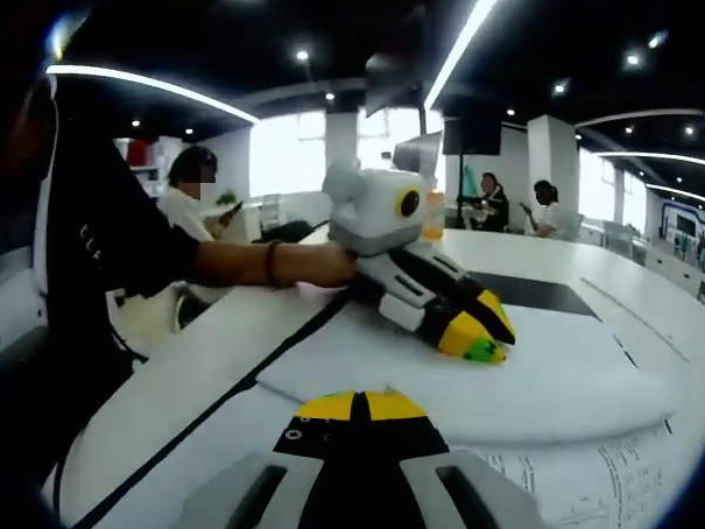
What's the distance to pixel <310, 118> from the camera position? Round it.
153 in
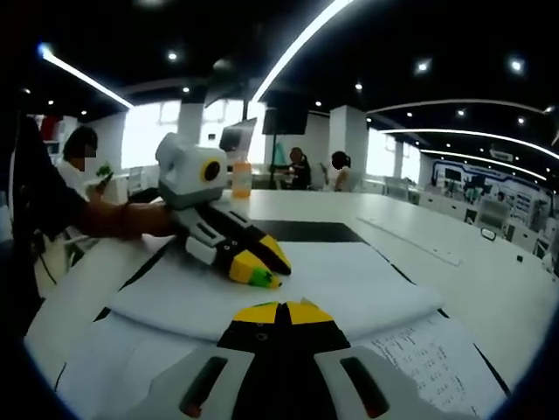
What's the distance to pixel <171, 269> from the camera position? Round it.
7 in
